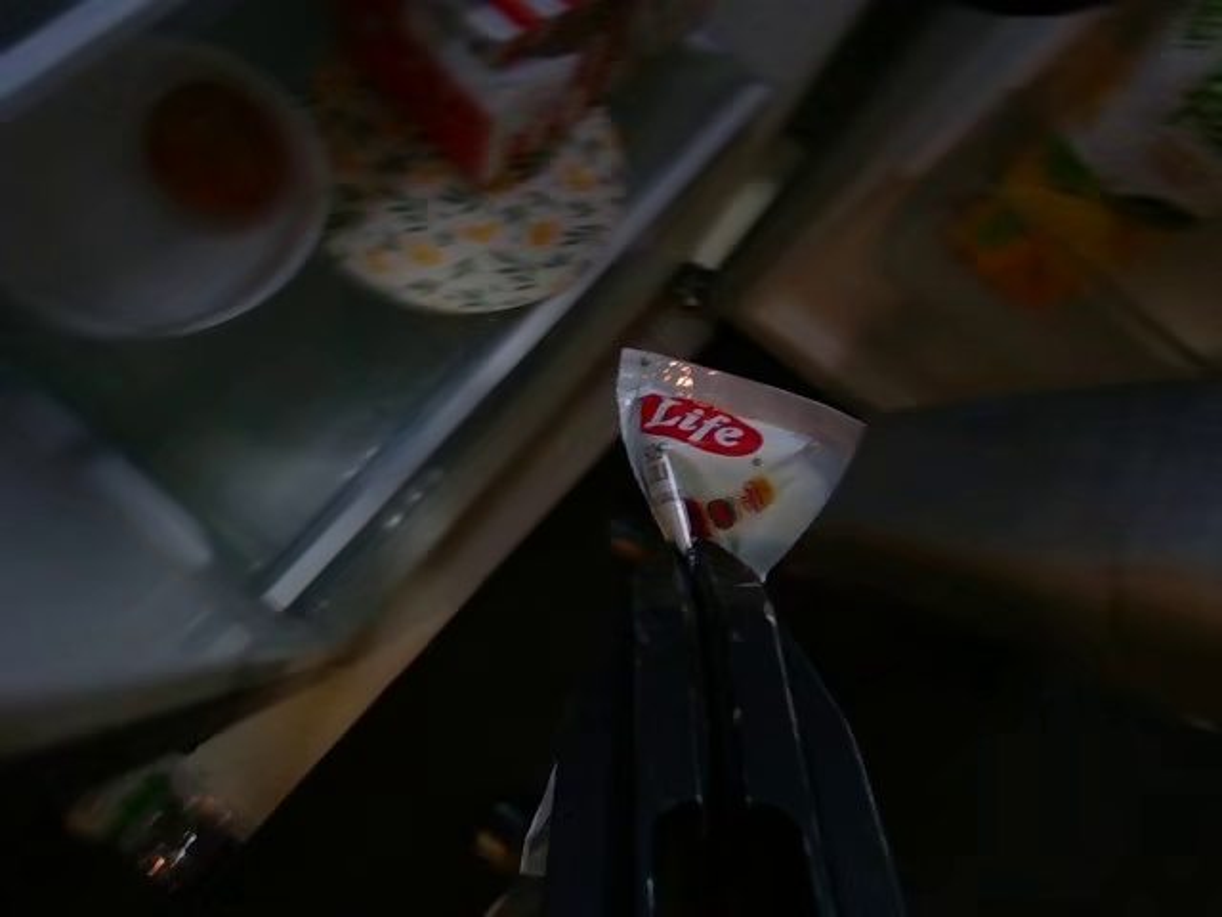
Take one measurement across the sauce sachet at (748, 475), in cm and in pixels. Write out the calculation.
Actual span ≈ 3.7 cm
Edge pixels: (621, 434), (827, 501)
Apparent span = sqrt((827 - 621)^2 + (501 - 434)^2) = 217 px
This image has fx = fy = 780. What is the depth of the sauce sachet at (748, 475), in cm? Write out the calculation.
Depth = focal length * actual span / apparent span = 780 * 3.7 / 217 = 13.3 cm
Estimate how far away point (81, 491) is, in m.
0.292
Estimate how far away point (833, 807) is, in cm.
6.7
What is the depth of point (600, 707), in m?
0.078
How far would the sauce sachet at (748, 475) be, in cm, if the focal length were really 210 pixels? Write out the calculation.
Depth = focal length * actual span / apparent span = 210 * 3.7 / 217 = 3.6 cm
